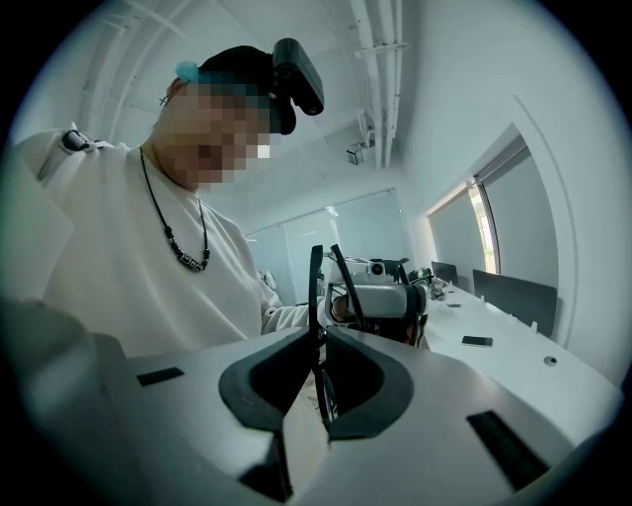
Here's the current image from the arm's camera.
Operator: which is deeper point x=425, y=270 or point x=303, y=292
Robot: point x=303, y=292
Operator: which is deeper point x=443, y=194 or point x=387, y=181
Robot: point x=387, y=181
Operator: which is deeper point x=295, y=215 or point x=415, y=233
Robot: point x=295, y=215
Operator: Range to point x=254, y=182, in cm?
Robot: 346
